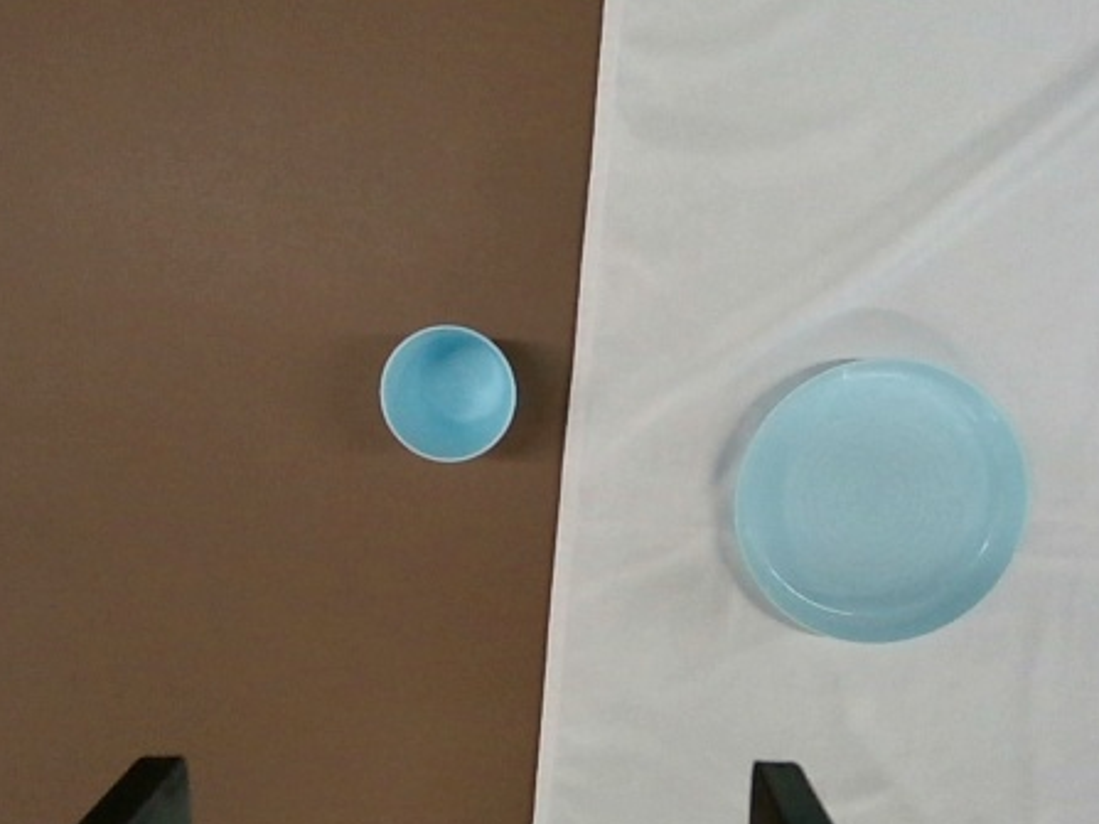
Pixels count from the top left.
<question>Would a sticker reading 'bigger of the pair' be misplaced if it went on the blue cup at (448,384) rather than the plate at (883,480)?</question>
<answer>yes</answer>
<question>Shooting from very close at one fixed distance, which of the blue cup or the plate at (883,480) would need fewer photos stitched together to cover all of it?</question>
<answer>the blue cup</answer>
